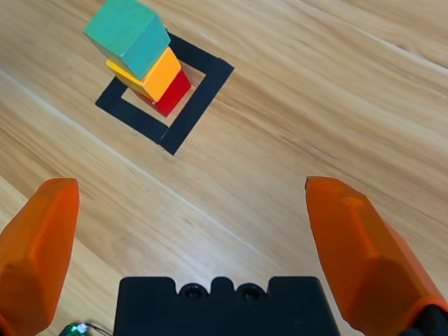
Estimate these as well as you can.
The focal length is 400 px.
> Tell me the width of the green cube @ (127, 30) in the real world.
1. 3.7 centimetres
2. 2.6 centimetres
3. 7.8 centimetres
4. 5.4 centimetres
4
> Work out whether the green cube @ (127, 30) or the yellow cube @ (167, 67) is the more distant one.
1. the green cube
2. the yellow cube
2
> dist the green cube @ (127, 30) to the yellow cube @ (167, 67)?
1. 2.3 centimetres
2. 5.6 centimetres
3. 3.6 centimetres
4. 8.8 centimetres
2
